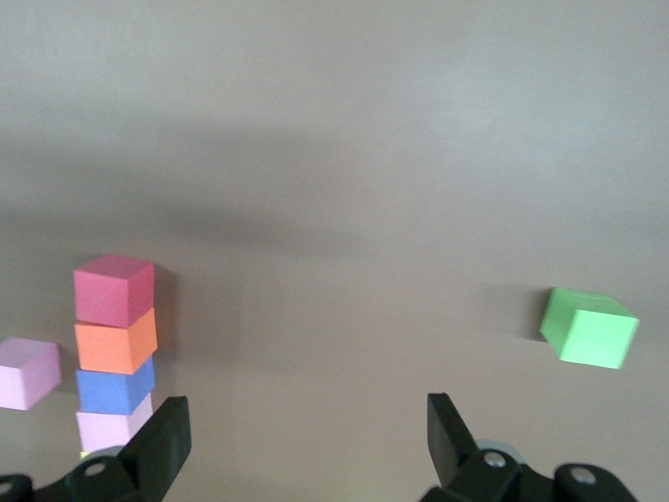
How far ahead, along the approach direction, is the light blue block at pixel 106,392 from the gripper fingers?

302 millimeters

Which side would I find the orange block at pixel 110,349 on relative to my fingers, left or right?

left

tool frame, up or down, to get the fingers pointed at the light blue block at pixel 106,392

down

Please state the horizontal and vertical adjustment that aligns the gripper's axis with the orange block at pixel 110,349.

left 244 millimeters, down 84 millimeters

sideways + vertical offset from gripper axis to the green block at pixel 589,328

right 271 millimeters, down 47 millimeters

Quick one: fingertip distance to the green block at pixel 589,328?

366 millimeters

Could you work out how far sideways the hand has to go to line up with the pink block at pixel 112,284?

left 231 millimeters

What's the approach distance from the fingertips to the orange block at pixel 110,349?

287 millimeters

